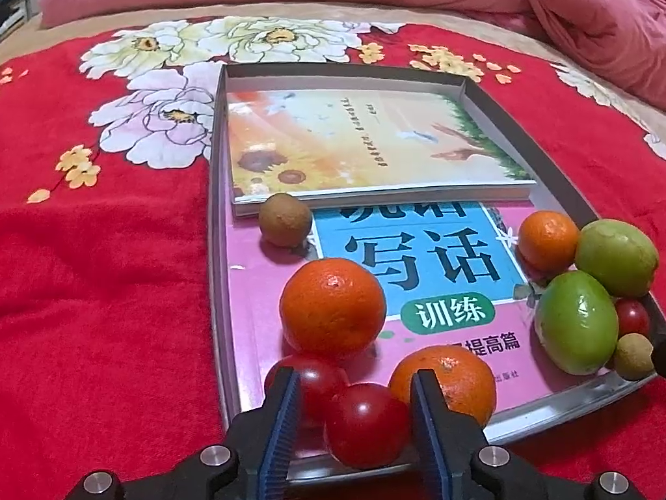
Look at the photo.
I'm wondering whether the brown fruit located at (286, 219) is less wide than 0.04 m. yes
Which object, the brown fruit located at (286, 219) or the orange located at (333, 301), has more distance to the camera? brown fruit
